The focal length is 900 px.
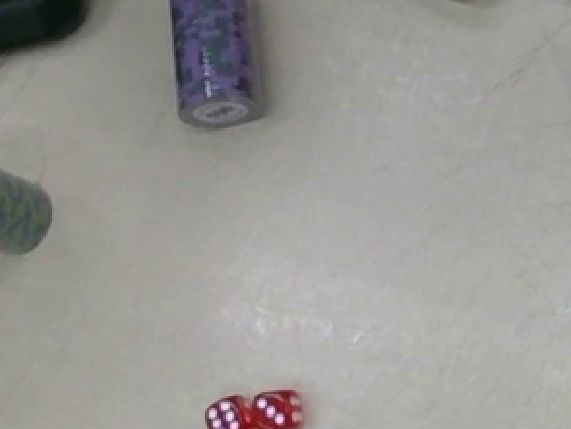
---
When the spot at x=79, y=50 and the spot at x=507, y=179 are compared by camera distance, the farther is the spot at x=79, y=50.
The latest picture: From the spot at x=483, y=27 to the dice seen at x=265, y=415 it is 20 centimetres.
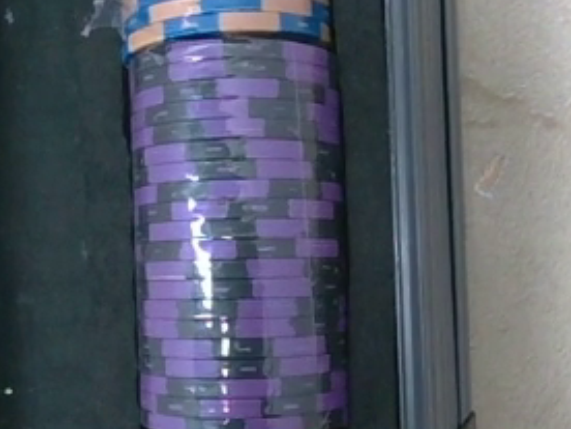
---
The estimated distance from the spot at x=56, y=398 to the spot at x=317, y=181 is 9 centimetres.
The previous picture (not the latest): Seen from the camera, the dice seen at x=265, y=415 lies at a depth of 39 centimetres.
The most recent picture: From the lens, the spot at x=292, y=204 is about 15 centimetres away.
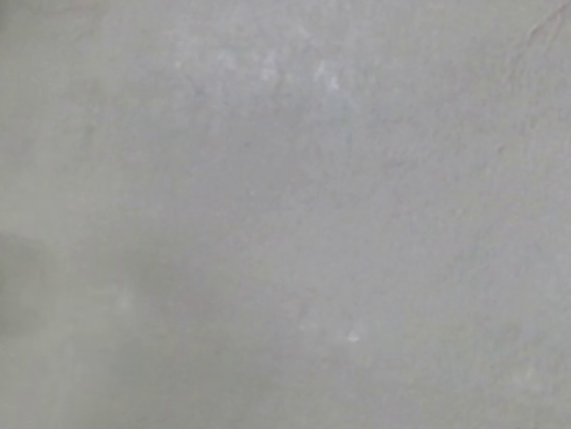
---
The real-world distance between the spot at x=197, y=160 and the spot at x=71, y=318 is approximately 8 centimetres.
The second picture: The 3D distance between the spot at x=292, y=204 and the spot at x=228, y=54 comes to 3 centimetres.
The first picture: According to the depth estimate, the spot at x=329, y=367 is 40 centimetres from the camera.
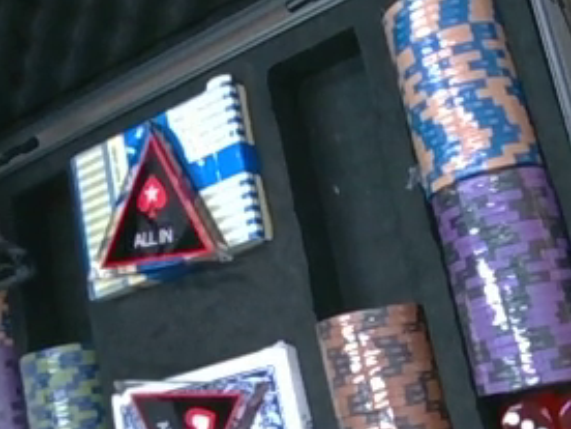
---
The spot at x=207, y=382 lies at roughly 34 centimetres from the camera.
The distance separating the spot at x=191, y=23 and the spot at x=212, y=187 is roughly 8 centimetres.
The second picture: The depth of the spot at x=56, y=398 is 20 centimetres.
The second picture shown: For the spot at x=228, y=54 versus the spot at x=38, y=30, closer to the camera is the spot at x=228, y=54.
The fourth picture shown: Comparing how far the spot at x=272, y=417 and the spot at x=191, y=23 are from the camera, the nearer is the spot at x=272, y=417.
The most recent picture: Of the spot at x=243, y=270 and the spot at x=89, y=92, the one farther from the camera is the spot at x=89, y=92.
